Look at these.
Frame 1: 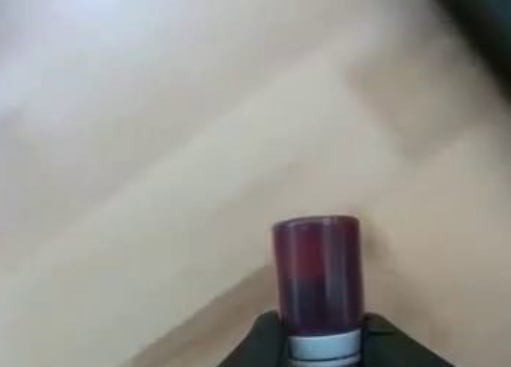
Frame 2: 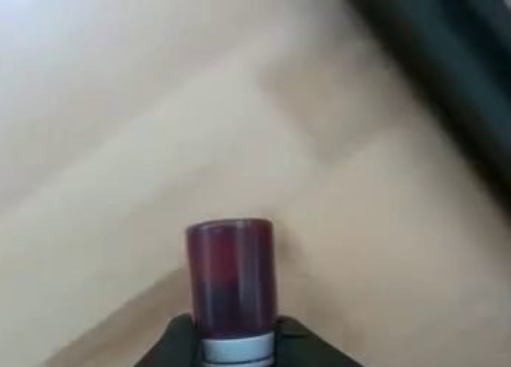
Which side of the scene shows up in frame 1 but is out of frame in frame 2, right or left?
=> left
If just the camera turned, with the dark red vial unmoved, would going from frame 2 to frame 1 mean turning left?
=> yes
